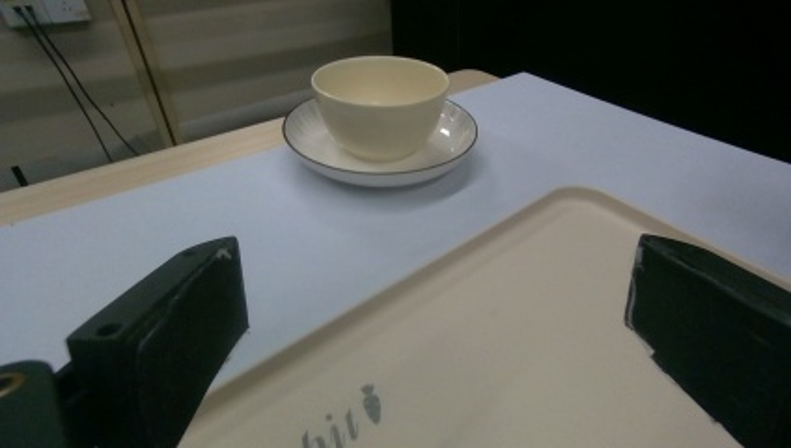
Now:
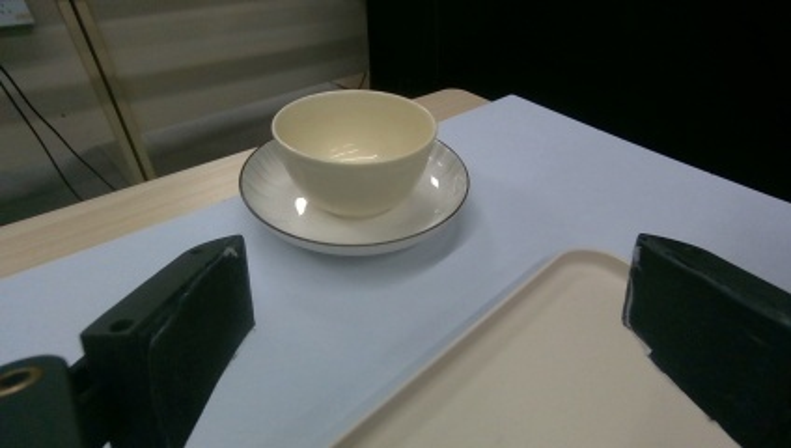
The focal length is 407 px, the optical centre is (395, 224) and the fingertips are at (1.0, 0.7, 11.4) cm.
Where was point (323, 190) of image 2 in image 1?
[352, 132]
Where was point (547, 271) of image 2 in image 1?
[543, 201]
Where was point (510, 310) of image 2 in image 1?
[508, 228]
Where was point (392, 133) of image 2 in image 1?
[411, 91]
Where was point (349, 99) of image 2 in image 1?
[376, 62]
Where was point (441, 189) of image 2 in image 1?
[452, 137]
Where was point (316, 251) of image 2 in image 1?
[345, 182]
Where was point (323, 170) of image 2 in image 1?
[353, 113]
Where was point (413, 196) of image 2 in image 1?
[427, 146]
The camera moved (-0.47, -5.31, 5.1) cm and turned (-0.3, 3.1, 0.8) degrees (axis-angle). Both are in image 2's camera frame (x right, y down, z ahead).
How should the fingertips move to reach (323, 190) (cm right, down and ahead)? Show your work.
In image 1: (352, 132)
Lens distortion: small
Without the rotation = (352, 132) rotated by (0.3, -3.1, -0.8) degrees = (328, 130)
Disparity in y = 130 - 190 = -60 px
Pixels from centre = 130 - 224 = -94 px
Depth = (focal length * move down - pixels from centre * move ahead) / disparity = (407 * (-5.31) - (-94) * 5.1) / (-60) = (-2161.17 - (-479.4)) / (-60) = -1681.77 / (-60) = 28.0 cm
Right of the camera = (x - centre x) * depth / focal length = (323 - 395) * 28.0 / 407 = -5.0 cm
Down from the camera = (y - centre y) * depth / focal length = (190 - 224) * 28.0 / 407 = -2.3 cm
Offset = (right, down, depth) - fingertips = (-5.0, -2.3, 28.0) - (1.0, 0.7, 11.4) = (-6.0, -3.0, 16.6) cm
Between the fingers? no
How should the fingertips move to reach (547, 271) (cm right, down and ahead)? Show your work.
In image 1: (543, 201)
Lens distortion: small
Without the rotation = (543, 201) rotated by (0.3, -3.1, -0.8) degrees = (518, 197)
Disparity in y = 197 - 271 = -74 px
Pixels from centre = 197 - 224 = -27 px
Depth = (focal length * move down - pixels from centre * move ahead) / disparity = (407 * (-5.31) - (-27) * 5.1) / (-74) = (-2161.17 - (-137.7)) / (-74) = -2023.47 / (-74) = 27.3 cm
Right of the camera = (x - centre x) * depth / focal length = (547 - 395) * 27.3 / 407 = 10.2 cm
Down from the camera = (y - centre y) * depth / focal length = (271 - 224) * 27.3 / 407 = 3.2 cm
Offset = (right, down, depth) - fingertips = (10.2, 3.2, 27.3) - (1.0, 0.7, 11.4) = (9.2, 2.5, 15.9) cm
Between the fingers? no
